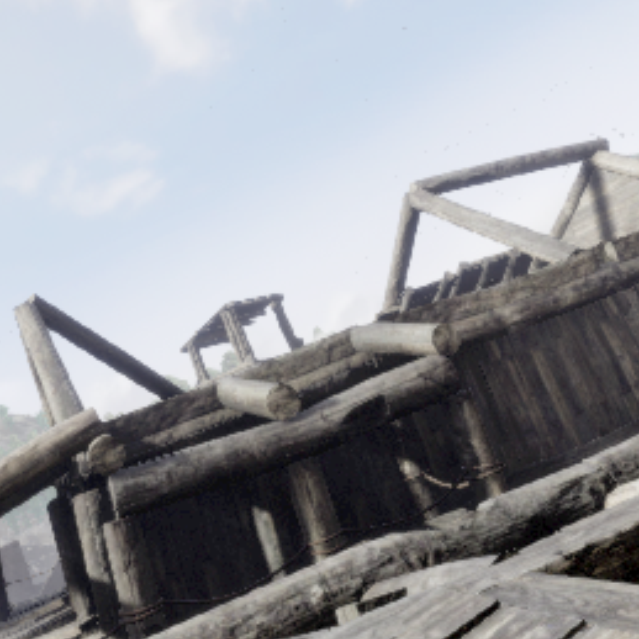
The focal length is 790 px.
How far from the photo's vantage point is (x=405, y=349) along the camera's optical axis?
1088cm

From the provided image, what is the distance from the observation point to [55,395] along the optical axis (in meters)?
12.0

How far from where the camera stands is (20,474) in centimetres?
858

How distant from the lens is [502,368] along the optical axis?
13.1m

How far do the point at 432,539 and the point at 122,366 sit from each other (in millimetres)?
12114

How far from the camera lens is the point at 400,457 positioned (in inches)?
476

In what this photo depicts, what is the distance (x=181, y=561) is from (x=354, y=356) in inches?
158

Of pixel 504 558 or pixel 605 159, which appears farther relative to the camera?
pixel 605 159

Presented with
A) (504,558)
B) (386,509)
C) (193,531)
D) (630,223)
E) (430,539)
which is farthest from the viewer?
(630,223)

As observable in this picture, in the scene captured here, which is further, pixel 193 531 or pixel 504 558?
pixel 193 531

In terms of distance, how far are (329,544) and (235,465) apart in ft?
4.71

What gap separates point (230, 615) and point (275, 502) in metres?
5.97

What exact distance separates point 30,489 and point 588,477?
767 centimetres

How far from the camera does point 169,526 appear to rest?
35.6 feet

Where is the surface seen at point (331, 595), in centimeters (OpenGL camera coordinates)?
(6, -196, -549)

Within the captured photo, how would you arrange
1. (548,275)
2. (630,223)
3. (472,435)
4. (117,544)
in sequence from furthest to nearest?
(630,223), (548,275), (472,435), (117,544)

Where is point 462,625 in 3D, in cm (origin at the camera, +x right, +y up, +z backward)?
(57, -127, -328)

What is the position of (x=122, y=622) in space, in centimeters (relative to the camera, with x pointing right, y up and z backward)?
(-220, -338, -833)

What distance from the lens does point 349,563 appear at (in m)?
5.69

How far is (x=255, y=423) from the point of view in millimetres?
11534

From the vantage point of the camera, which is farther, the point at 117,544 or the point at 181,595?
the point at 181,595

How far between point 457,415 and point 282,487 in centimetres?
288

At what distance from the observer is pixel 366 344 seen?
38.9 feet
